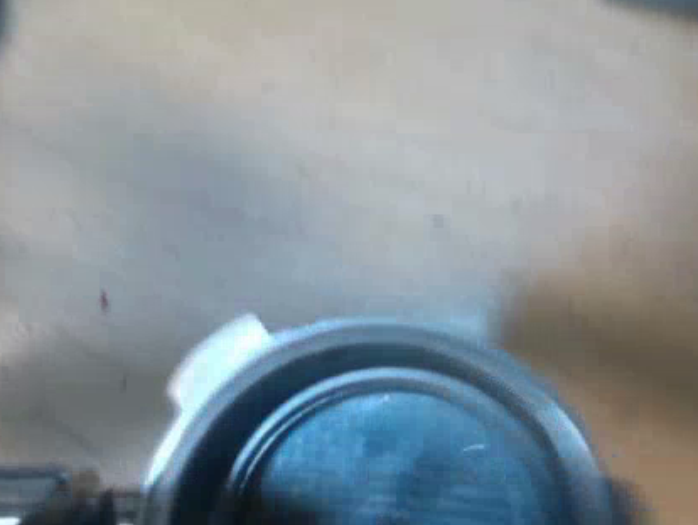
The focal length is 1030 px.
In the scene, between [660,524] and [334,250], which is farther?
[334,250]

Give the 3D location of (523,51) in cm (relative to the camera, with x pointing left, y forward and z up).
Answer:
(-4.8, 28.7, 5.8)

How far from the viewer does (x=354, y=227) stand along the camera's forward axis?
11.71 inches

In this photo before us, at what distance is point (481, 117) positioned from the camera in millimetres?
290

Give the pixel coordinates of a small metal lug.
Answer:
[27,492]

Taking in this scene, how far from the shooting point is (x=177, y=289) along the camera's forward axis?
310mm

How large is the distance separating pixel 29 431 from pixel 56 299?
0.135 feet

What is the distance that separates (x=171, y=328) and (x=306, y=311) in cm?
4.2

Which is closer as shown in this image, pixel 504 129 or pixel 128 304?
pixel 504 129

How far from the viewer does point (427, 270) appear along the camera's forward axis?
292 mm

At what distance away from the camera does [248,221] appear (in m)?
0.305

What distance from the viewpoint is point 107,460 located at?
313 mm

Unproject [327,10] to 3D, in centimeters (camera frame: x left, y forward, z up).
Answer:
(0.6, 30.1, 7.2)

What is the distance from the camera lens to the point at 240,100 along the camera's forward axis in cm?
30.7

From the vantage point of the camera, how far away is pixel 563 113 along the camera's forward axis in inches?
11.19

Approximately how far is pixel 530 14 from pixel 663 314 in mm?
91

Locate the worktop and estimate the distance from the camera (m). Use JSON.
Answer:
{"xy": [363, 146], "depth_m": 0.297}
